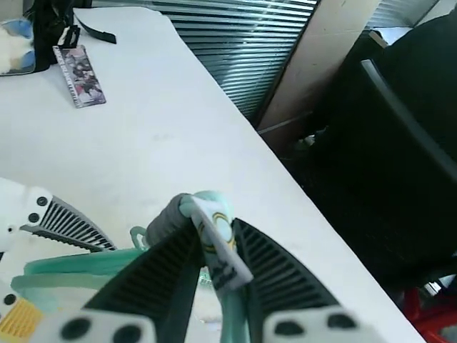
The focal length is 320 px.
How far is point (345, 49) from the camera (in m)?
1.102
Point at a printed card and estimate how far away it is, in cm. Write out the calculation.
Position in the image: (80, 75)
Endpoints: (68, 48), (91, 105)
Span in the image = sqrt((91 - 68)**2 + (105 - 48)**2) = 61 px
Real span ~ 9.4 cm
Distance from the camera = focal length * real span / span in the image = 320 * 9.4 / 61 = 49.3 cm
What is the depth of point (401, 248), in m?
0.686
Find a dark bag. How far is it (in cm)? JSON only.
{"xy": [50, 21], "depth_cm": 45.9}
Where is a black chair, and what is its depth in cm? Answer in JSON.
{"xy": [400, 143], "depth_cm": 55.8}
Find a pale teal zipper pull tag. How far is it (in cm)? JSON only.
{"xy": [213, 236], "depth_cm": 11.2}
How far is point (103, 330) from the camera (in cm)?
7.1
